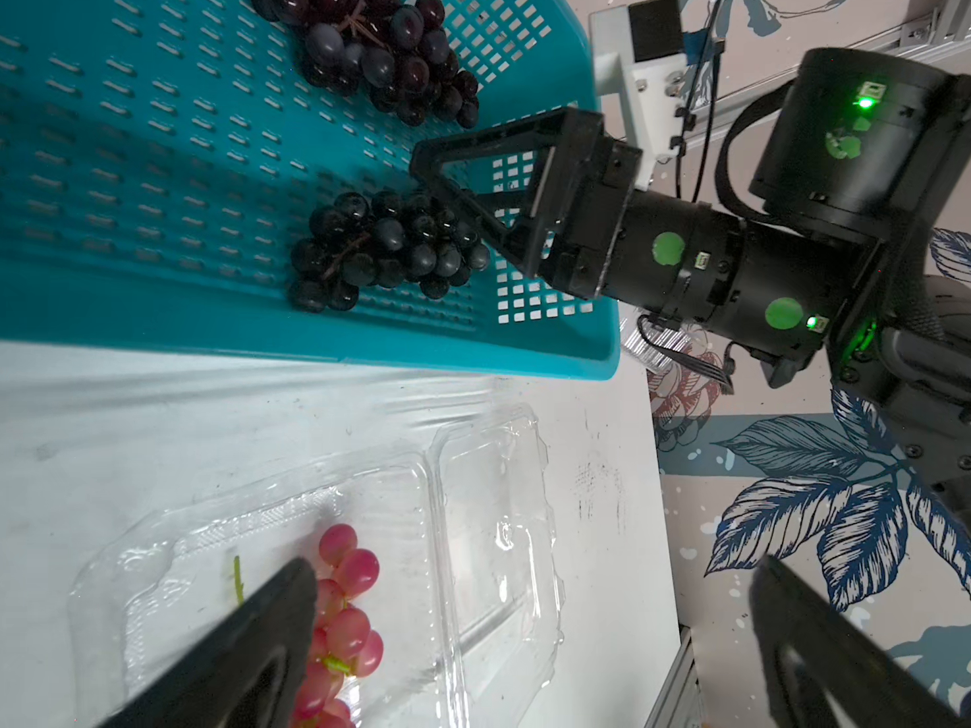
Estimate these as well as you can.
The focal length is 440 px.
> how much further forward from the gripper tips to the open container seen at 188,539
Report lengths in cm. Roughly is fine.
6cm.
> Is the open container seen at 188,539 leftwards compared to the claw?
Yes.
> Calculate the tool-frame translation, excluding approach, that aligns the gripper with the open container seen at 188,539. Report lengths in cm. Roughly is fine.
Left by 14cm / down by 7cm.
